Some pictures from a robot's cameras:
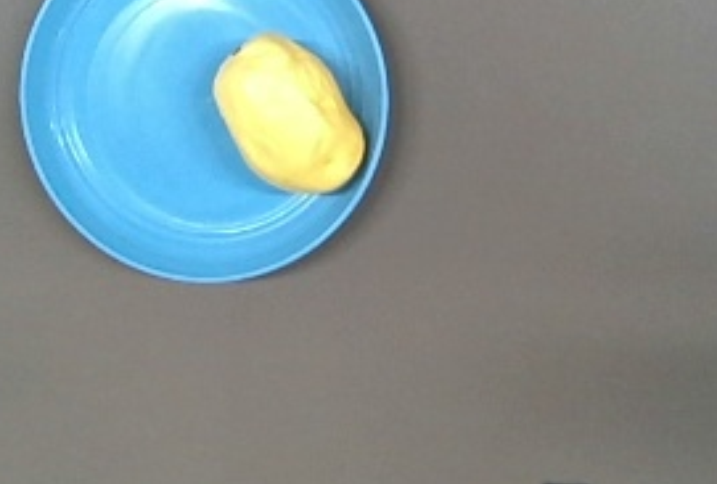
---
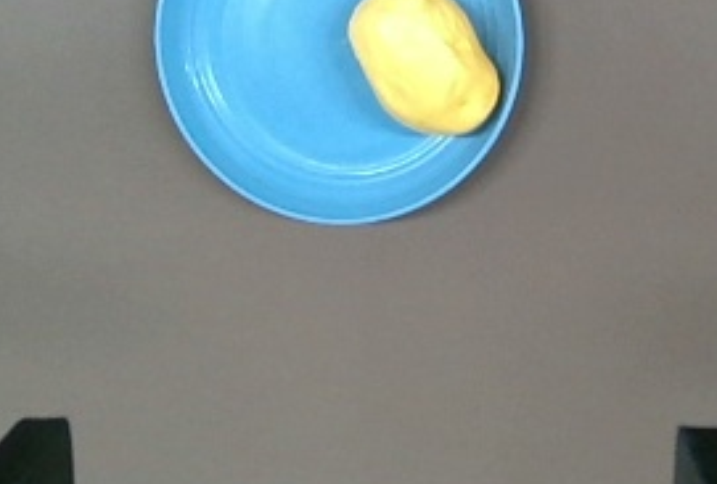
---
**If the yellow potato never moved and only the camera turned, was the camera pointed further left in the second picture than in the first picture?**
yes

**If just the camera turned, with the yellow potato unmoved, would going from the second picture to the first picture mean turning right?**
yes

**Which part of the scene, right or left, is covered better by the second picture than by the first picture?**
left

